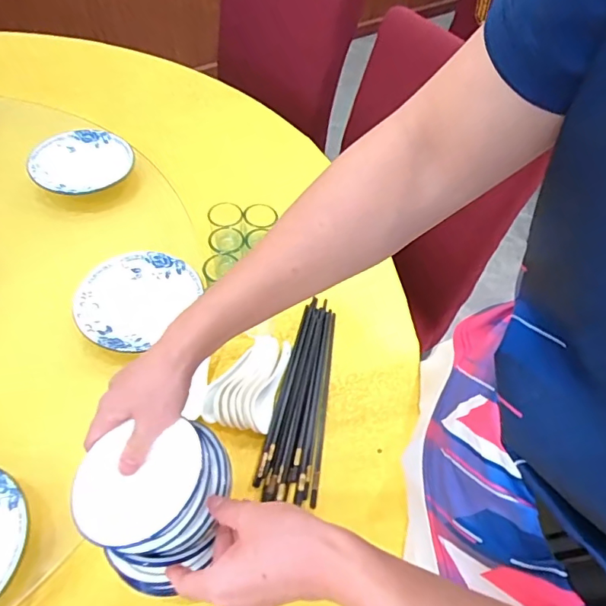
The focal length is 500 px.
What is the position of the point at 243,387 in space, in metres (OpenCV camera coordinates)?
(-0.072, 0.103, 0.610)

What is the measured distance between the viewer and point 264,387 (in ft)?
2.02

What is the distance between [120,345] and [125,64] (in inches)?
27.22

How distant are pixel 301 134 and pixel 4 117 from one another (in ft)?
1.77

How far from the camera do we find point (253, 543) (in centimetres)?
34.9

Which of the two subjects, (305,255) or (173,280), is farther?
(173,280)

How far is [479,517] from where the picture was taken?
0.37 meters

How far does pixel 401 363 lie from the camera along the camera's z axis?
2.200 ft

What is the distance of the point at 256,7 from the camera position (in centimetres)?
117.6

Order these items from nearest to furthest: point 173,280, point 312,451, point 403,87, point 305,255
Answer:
point 305,255, point 312,451, point 173,280, point 403,87

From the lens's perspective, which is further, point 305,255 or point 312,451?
point 312,451

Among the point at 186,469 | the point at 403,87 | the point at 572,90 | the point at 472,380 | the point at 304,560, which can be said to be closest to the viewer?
the point at 572,90

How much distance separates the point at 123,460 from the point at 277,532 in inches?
6.82

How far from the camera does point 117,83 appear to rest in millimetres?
1007

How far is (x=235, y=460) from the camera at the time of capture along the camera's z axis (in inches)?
23.07

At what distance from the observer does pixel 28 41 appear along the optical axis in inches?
41.22

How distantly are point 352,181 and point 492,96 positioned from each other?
0.338 feet

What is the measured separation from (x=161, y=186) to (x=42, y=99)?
1.222 ft

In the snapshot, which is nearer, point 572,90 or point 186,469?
point 572,90

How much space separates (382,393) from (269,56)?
3.369 feet

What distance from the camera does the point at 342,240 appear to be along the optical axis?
0.37 meters

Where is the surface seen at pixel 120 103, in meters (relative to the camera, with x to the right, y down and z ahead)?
(-0.369, -0.405, 1.006)

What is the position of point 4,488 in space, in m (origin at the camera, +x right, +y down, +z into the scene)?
(-0.302, 0.188, 0.503)
